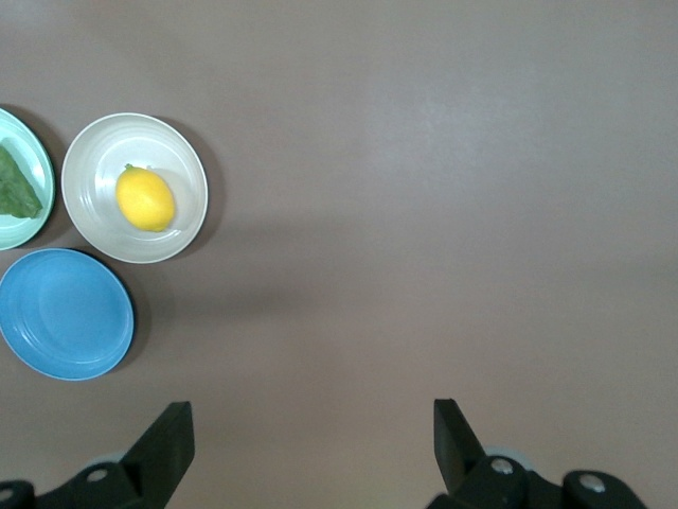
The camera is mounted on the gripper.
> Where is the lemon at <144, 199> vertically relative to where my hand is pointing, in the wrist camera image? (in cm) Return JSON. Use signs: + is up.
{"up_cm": 8.9}
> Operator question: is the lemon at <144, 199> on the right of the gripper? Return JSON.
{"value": false}
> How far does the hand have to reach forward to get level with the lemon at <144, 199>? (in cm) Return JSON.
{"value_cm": 35.7}
